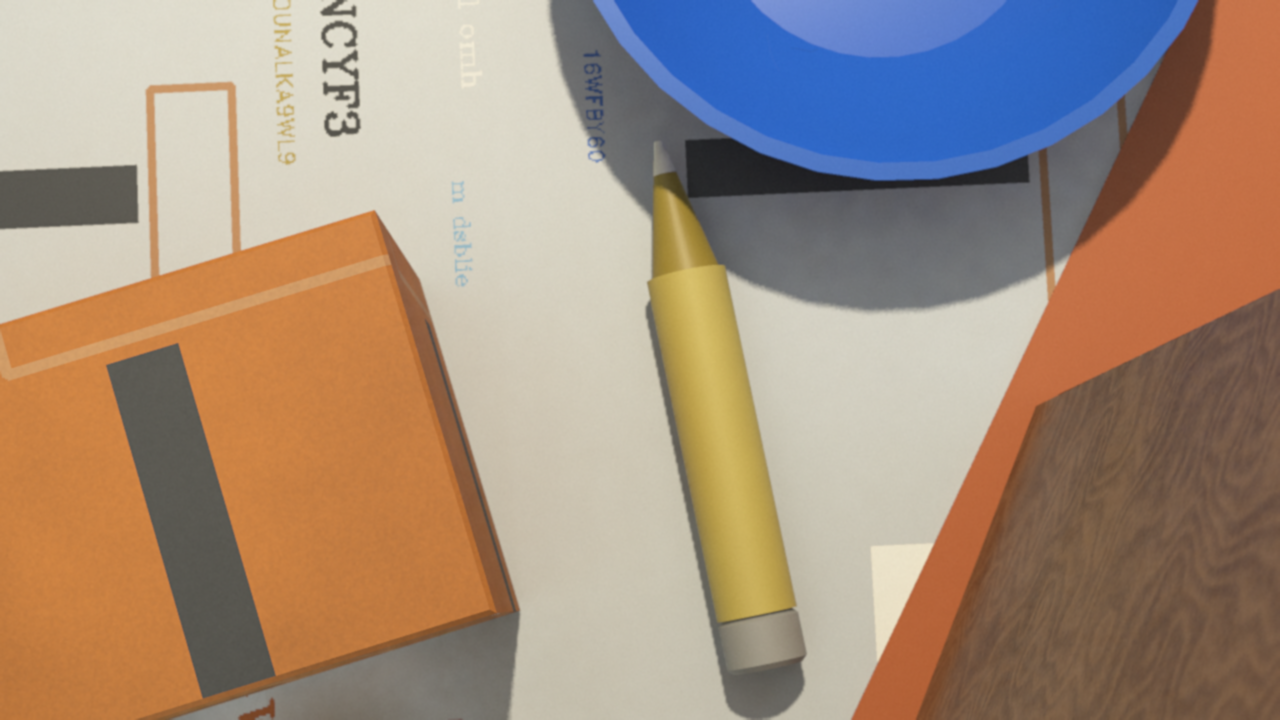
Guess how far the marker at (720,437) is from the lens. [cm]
43.1

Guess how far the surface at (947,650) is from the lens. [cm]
43.3

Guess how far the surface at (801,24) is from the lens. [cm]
44.9

